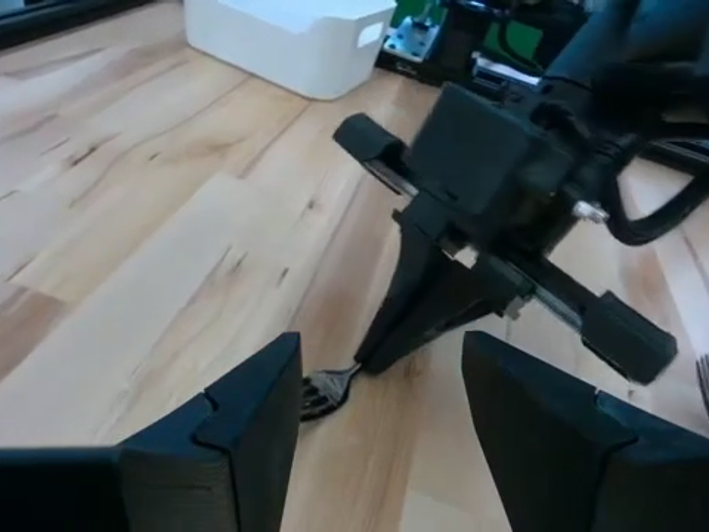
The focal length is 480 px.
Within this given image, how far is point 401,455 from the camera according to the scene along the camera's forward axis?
21.8cm

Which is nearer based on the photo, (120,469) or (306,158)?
(120,469)

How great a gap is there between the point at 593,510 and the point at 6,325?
24.5 cm

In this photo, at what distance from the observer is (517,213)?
18.8cm

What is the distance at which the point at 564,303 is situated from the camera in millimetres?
205

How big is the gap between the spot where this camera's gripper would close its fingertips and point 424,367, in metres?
0.157

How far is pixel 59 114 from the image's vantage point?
0.349 meters

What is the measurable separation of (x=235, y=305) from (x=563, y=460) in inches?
8.38

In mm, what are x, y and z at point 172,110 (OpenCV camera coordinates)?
(-152, -129, 393)

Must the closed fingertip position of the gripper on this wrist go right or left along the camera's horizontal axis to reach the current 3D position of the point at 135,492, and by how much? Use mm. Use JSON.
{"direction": "left", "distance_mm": 24}

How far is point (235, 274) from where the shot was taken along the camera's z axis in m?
0.276

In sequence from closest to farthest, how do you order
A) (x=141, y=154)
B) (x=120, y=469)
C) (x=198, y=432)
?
(x=120, y=469) < (x=198, y=432) < (x=141, y=154)

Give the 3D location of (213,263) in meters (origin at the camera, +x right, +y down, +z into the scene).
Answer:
(-0.083, -0.001, 0.277)

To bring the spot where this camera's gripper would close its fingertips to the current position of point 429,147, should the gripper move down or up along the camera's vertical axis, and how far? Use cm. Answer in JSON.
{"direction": "up", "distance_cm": 6.6}

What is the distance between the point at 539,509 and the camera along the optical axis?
0.246 feet

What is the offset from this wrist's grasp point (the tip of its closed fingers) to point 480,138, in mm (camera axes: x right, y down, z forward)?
(39, -67, 67)

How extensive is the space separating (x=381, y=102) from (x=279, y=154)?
0.174m

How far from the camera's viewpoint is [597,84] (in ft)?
0.650

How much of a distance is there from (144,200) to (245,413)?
0.892 feet

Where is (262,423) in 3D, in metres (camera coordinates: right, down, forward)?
(-0.014, 0.023, 0.070)

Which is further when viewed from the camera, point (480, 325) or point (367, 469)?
point (480, 325)

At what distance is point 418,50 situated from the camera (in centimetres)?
59.1

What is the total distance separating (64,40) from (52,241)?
0.942ft

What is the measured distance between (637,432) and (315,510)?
0.515ft

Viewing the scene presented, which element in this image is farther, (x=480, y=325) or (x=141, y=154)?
(x=141, y=154)

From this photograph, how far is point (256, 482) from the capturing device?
68 millimetres

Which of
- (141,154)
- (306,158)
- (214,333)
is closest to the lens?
(214,333)
